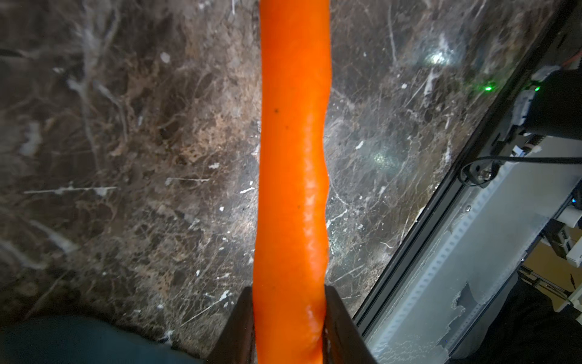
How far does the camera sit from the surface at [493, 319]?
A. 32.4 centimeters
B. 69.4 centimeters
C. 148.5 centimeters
B
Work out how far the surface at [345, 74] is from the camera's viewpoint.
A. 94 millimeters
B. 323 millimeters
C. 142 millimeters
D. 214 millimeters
C
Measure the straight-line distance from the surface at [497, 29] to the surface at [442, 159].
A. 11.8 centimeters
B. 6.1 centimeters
A
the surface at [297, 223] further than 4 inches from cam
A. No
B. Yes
A
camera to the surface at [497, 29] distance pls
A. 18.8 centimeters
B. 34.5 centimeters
A
